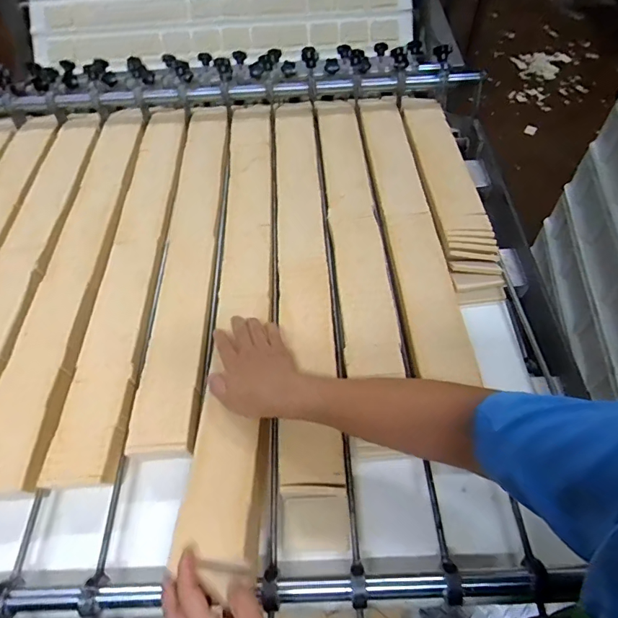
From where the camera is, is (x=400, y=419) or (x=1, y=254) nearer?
(x=400, y=419)

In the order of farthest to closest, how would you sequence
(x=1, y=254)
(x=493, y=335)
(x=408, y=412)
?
(x=1, y=254) > (x=493, y=335) > (x=408, y=412)

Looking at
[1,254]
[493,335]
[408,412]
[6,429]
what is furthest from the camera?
[1,254]

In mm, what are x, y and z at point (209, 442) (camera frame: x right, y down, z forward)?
(-118, 159, 505)

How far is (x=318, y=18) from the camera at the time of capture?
1.21 meters

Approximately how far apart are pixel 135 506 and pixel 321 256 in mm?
420

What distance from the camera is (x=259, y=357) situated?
1.691 feet

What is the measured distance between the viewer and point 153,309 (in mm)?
628

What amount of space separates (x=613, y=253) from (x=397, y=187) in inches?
22.90

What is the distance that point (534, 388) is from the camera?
58.0 centimetres

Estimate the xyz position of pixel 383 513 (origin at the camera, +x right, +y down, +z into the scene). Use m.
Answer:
(0.090, 0.246, 0.504)

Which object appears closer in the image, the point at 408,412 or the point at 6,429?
the point at 408,412

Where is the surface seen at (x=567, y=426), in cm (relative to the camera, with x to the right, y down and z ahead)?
(19.3, 8.8, 30.9)

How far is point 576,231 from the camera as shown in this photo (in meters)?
1.12

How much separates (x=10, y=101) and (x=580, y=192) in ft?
4.43

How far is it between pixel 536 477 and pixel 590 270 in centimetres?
88.8

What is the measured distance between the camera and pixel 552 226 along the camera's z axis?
4.146 feet

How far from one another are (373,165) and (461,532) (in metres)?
0.59

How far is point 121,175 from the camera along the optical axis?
78.2 cm

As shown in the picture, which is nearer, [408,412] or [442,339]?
[408,412]

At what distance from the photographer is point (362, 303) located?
23.46 inches

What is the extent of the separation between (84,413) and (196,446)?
0.16 m

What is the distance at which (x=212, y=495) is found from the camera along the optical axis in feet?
1.51
